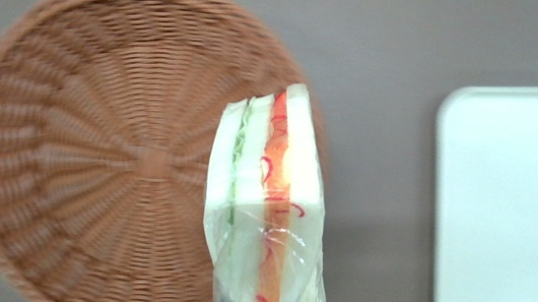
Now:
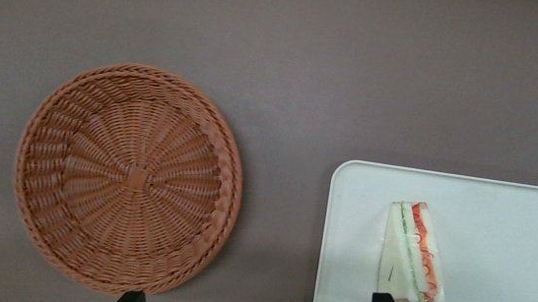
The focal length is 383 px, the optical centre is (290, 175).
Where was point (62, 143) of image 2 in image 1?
[31, 125]
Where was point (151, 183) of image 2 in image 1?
[176, 166]
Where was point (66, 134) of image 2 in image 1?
[35, 111]
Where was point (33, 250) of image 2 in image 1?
[15, 291]
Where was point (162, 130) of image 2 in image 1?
[179, 83]
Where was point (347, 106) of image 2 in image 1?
[445, 12]
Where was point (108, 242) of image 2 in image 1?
[125, 263]
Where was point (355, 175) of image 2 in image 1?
[469, 109]
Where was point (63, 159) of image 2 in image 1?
[37, 150]
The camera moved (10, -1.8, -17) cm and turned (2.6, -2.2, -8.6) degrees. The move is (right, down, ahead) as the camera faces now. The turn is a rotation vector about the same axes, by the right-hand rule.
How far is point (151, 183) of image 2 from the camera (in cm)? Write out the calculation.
Same point in image 1: (176, 166)
Lens distortion: small
Corrected for the turn = (176, 166) rotated by (-2.6, 2.2, 8.6) degrees = (193, 168)
Disparity in x = 193 - 151 = 42 px
Pixels from centre = 193 - 290 = -97 px
Depth = (focal length × move right - pixels from centre × move ahead) / disparity = (383 × 10 - (-97) × (-17)) / 42 = (3830 - 1649) / 42 = 2181 / 42 = 51.9 cm
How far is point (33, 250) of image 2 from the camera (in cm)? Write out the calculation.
Same point in image 1: (15, 291)
Lens distortion: small
Corrected for the turn = (15, 291) rotated by (-2.6, 2.2, 8.6) degrees = (18, 266)
Disparity in y = 266 - 250 = 16 px
Pixels from centre = 266 - 175 = 91 px
Depth = (focal length × move down - pixels from centre × move ahead) / disparity = (383 × (-1.8) - 91 × (-17)) / 16 = (-689.4 - (-1547)) / 16 = 857.6 / 16 = 53.6 cm
